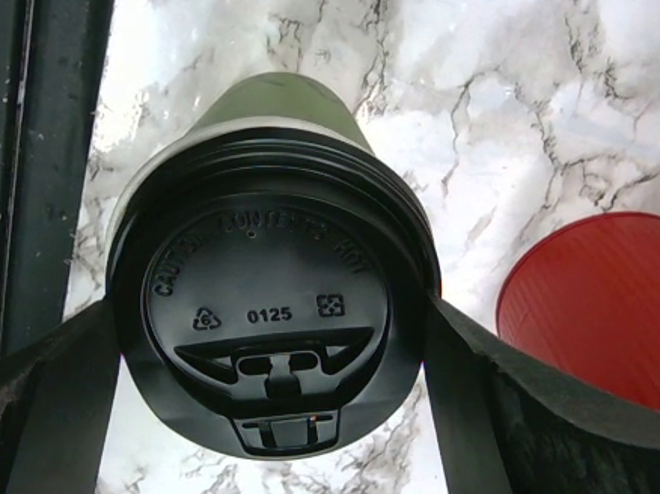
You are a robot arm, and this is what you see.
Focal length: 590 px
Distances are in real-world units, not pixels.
Judging from the image, how far is point (61,121) from point (195,405)? 16.6 centimeters
Would point (62,56) be more than 31 centimeters from the camera in this shot? Reply YES or NO. NO
Need depth of point (61,121) from the camera. 25.6 centimeters
Compare point (299,202) with point (33,318): which one is closer to the camera? point (299,202)
Tell me: point (195,405) or point (171,82), which is nearer the camera? point (195,405)
